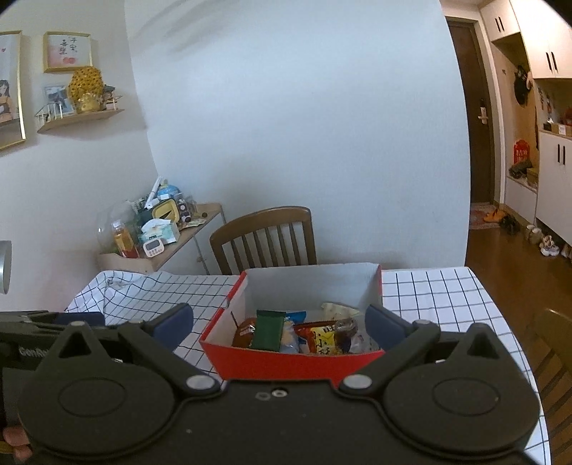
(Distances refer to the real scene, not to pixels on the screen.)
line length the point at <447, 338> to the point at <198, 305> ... 0.659 m
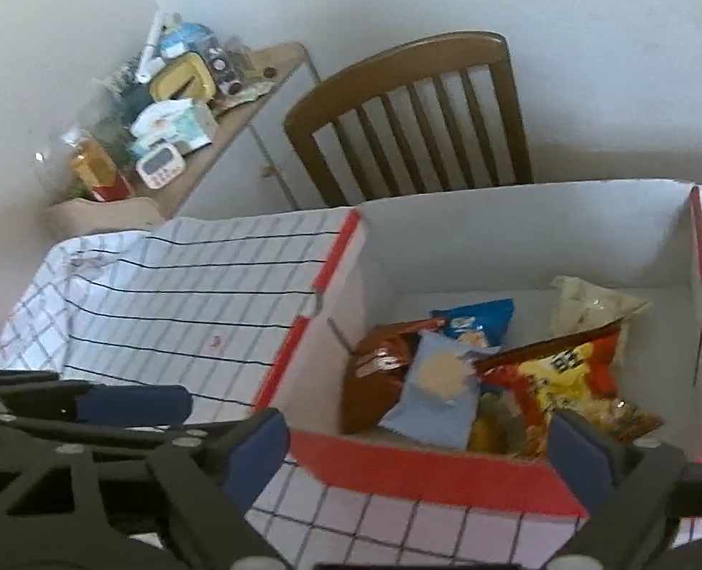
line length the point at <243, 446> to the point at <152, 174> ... 0.886 m
